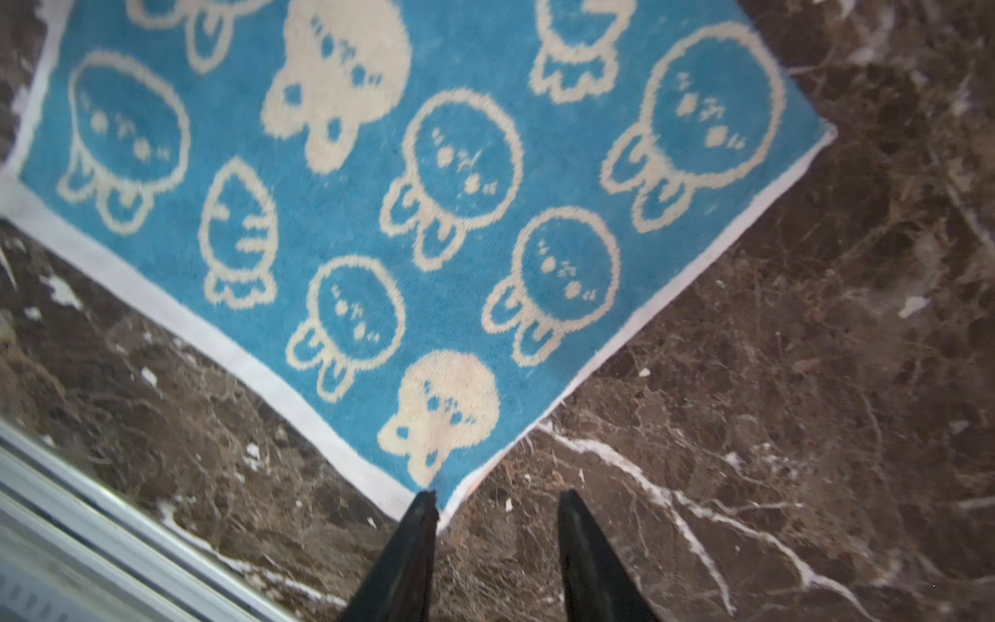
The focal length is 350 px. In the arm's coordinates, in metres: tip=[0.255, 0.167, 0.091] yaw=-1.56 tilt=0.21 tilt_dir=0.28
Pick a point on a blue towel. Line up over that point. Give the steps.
Blue towel: pixel (406, 199)
Going straight down, the gripper lands at: (500, 382)
Error right in the image ≈ -0.041 m
Error up in the image ≈ 0.078 m
Image right, in the arm's axes = (cos(yaw), sin(yaw)) = (cos(-1.56), sin(-1.56)) = (0.011, -1.000)
Image up, in the arm's axes = (-sin(yaw), cos(yaw)) = (1.000, 0.011)
Move = error right × image right + error up × image up = -0.041 × (0.011, -1.000) + 0.078 × (1.000, 0.011) = (0.078, 0.042) m
New position = tip + move = (0.255, 0.167) + (0.078, 0.042) = (0.333, 0.209) m
Distance to move = √(0.078² + 0.042²) = 0.089 m
Lined up already (within 0.02 m)? 0.089 ≥ 0.02, so no
